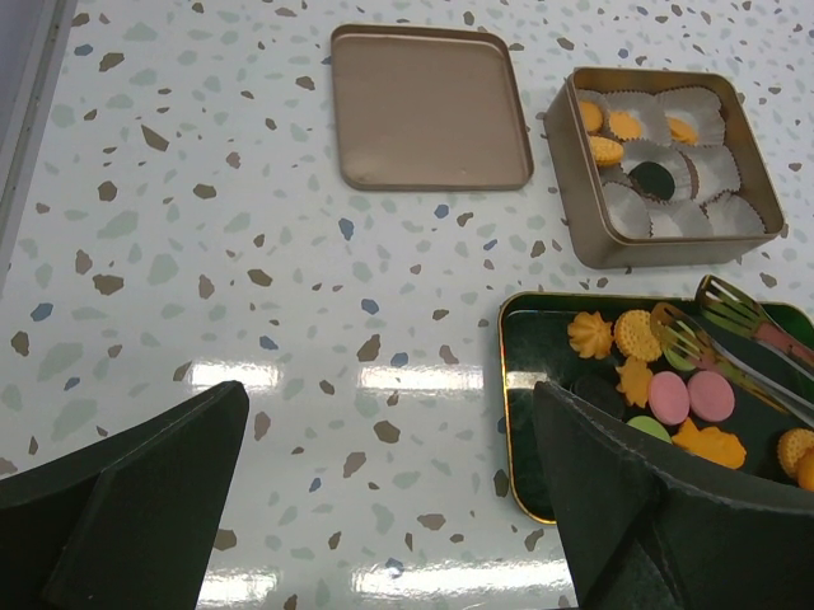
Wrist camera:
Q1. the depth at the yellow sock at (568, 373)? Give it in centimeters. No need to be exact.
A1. There isn't a yellow sock in this view.

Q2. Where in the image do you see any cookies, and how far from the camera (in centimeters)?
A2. (670, 397), 41 centimeters

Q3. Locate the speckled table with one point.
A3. (255, 254)

